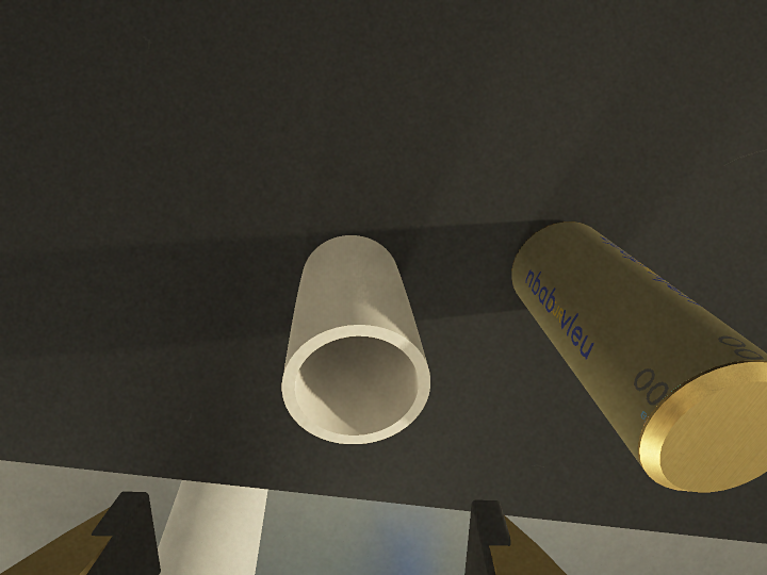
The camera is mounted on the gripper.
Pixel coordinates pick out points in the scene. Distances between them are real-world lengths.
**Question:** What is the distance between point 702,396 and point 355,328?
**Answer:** 107 millimeters

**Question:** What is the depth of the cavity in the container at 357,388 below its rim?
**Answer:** 90 millimeters

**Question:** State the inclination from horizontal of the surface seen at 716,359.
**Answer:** 90 degrees

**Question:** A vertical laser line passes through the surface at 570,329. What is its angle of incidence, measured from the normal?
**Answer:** 90 degrees

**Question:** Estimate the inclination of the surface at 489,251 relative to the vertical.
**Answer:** 90 degrees

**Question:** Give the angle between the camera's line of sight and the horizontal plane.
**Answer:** 63 degrees

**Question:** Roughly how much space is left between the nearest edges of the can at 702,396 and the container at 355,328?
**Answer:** 60 millimeters

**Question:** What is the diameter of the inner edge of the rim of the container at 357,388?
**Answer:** 46 millimeters

